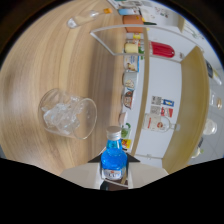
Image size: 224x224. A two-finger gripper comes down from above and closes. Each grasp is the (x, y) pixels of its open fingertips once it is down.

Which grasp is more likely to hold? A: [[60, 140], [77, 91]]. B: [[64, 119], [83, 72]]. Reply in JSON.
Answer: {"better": "A", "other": "finger_hits_object"}

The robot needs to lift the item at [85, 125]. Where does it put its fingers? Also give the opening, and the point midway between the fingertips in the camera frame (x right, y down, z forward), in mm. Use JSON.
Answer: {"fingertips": [[62, 141], [76, 87]], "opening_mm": 90, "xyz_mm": [-68, 3, 124]}

